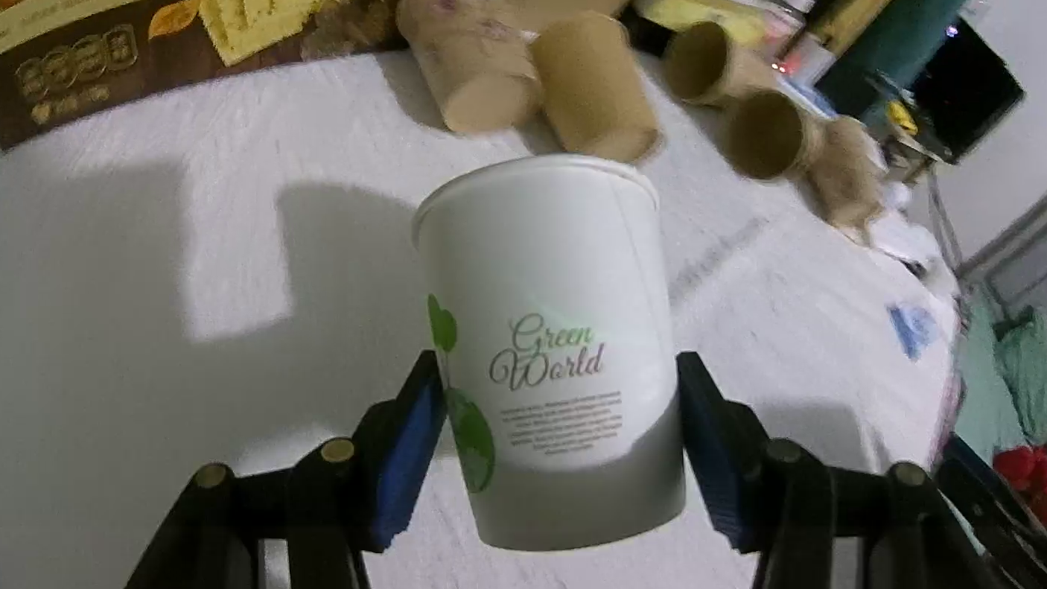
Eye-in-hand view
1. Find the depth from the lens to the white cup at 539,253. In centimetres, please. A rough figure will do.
9
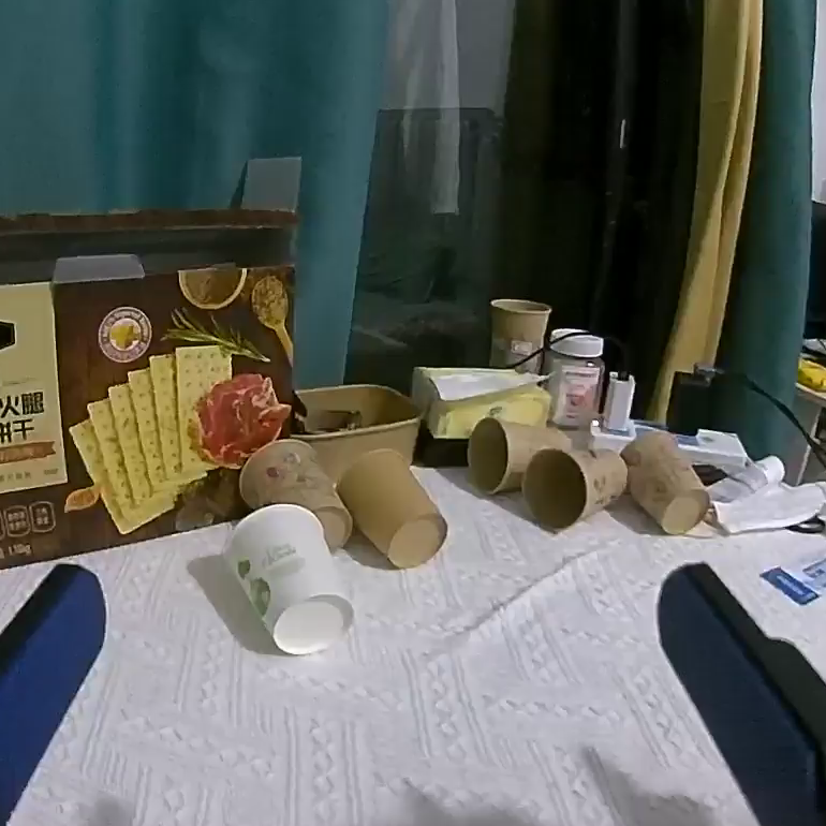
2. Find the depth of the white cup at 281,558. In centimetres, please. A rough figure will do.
41
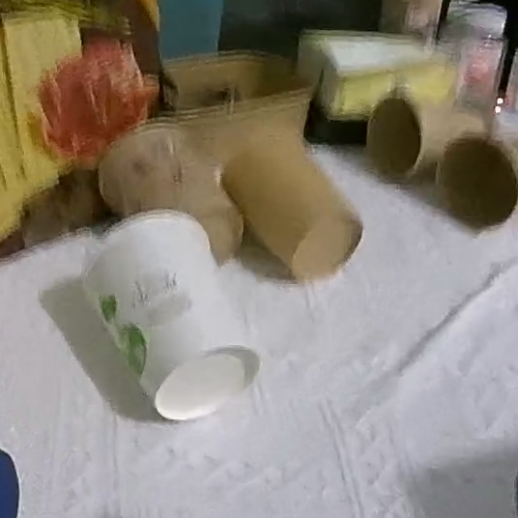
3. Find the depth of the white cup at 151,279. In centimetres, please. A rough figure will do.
28
